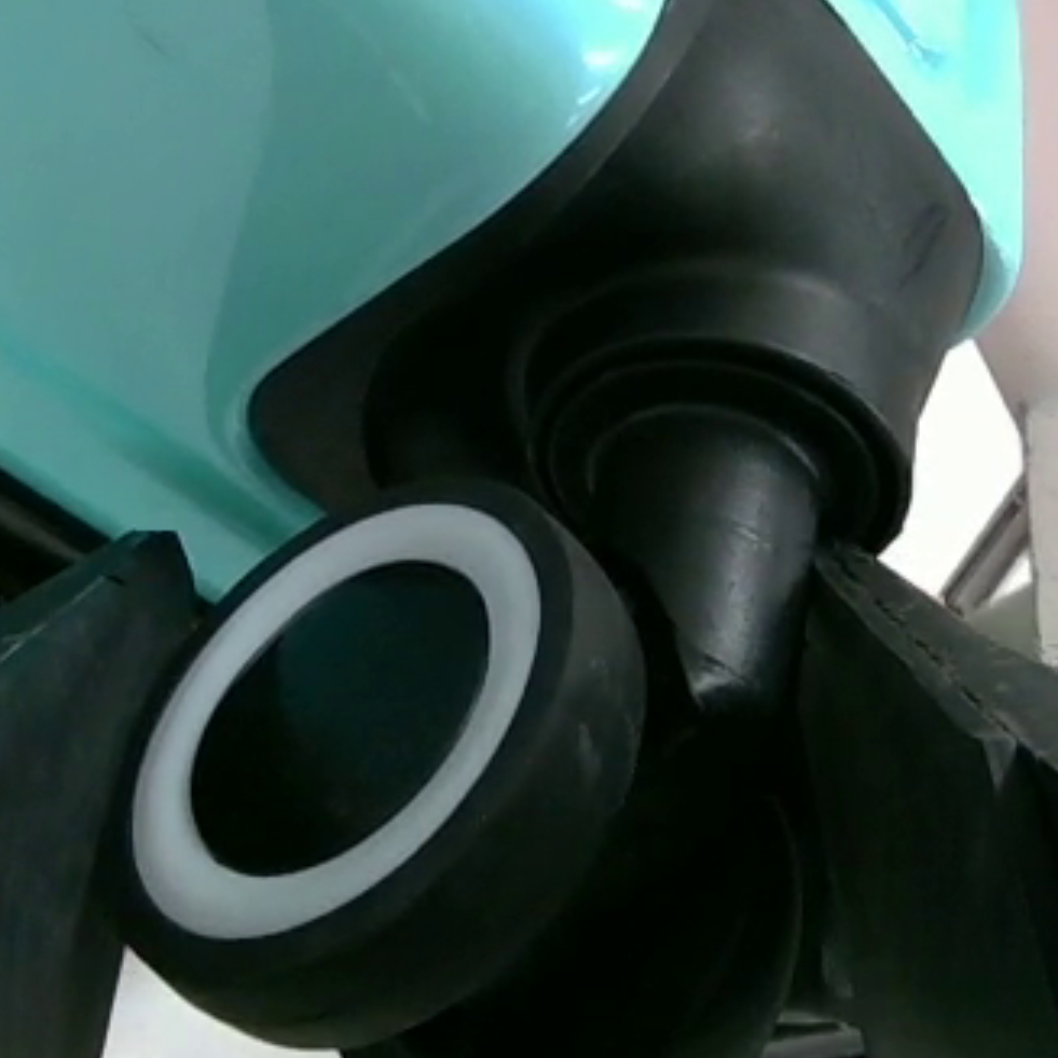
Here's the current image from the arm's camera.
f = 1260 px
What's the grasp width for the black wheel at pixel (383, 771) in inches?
1.9 inches
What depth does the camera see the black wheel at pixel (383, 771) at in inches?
4.2 inches
